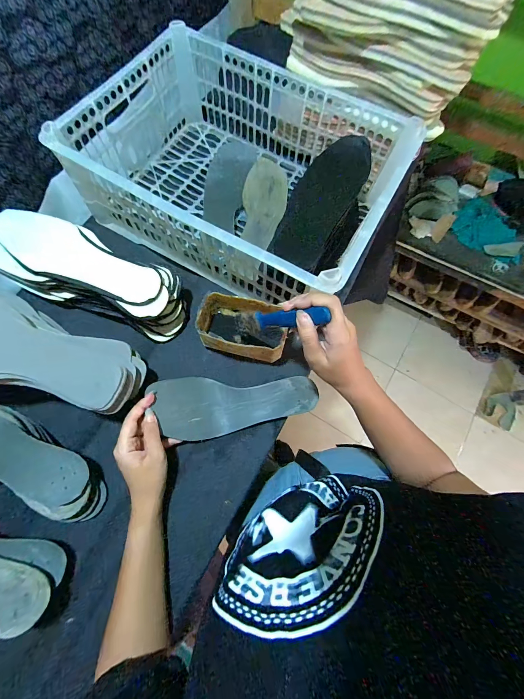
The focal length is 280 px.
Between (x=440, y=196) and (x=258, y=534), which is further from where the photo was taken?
(x=440, y=196)

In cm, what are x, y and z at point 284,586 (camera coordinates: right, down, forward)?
(1.7, 18.0, 21.1)

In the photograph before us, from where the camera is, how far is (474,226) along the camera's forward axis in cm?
80.7

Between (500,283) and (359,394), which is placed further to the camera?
(500,283)

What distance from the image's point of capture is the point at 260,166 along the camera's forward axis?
0.498 metres

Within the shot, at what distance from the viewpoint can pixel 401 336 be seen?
148.8 cm

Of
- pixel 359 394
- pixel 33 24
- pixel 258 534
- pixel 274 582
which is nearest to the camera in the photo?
pixel 274 582

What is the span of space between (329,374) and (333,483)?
0.141m

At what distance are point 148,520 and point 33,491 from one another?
0.469 ft

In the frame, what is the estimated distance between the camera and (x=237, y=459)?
15.29 inches

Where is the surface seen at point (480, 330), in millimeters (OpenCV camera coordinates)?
(898, -77, 1139)

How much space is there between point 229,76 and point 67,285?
1.424 ft

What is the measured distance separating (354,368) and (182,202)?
43.2 centimetres

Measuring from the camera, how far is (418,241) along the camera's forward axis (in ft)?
2.745

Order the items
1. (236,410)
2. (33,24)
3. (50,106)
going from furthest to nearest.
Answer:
1. (50,106)
2. (33,24)
3. (236,410)

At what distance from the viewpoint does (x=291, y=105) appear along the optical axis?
45.2cm

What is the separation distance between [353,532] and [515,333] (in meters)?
1.166

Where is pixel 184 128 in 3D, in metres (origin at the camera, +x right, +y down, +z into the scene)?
(-0.155, -0.446, 0.560)

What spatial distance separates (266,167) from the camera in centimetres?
50.2

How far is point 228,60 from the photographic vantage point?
44.5cm

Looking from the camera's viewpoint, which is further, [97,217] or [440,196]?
[440,196]

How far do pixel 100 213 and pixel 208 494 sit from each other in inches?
18.96

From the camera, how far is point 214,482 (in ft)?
1.252
